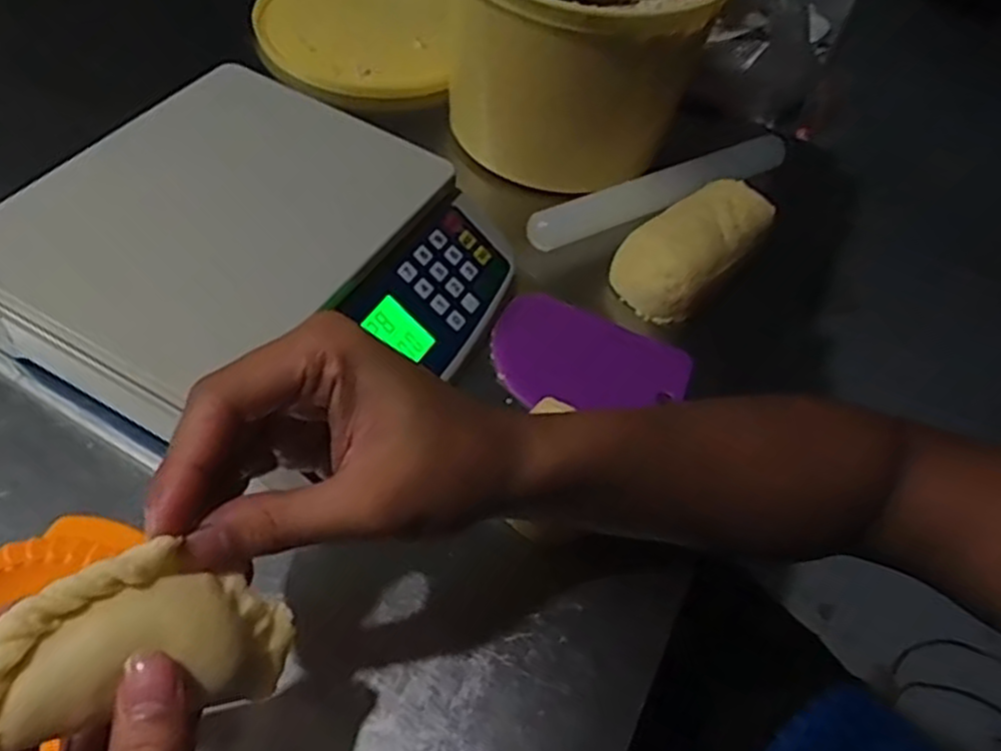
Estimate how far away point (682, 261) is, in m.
0.462
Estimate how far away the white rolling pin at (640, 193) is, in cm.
52.4
